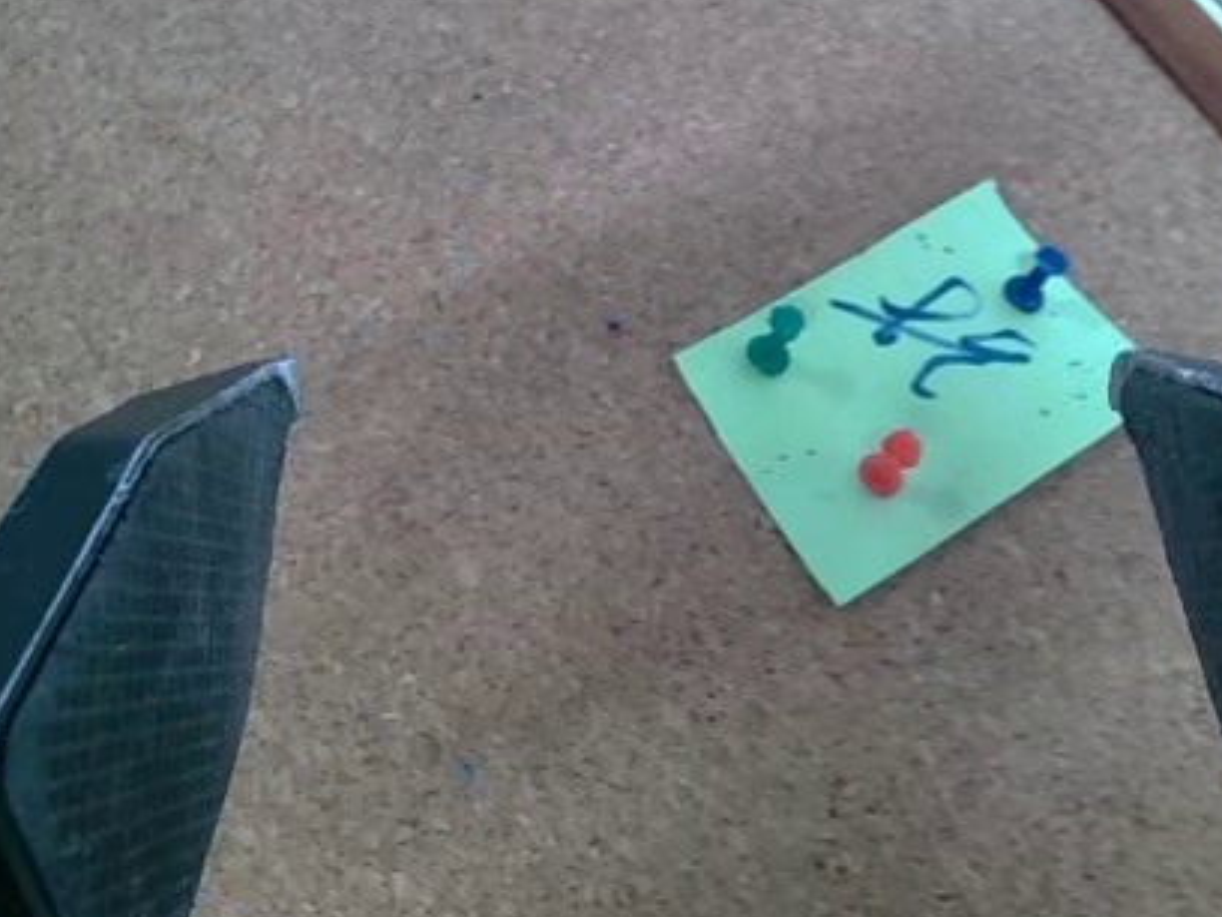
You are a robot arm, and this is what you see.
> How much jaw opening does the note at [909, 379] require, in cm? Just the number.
5.1
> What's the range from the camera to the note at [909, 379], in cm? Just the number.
20.5
